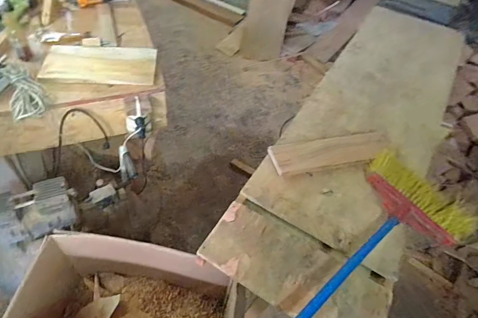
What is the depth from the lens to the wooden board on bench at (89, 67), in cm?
119.8
